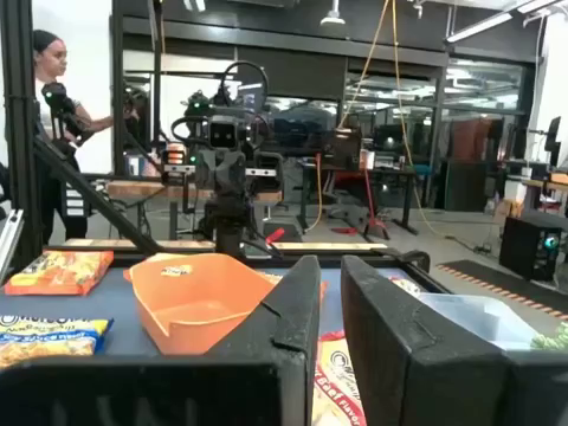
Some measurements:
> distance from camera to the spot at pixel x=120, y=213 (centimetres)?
74
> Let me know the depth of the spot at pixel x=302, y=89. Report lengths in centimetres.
491
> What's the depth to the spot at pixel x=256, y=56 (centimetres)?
483
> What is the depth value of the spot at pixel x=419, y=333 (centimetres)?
6
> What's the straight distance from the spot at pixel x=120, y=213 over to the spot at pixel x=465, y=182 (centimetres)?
541
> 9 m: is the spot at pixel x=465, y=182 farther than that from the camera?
no
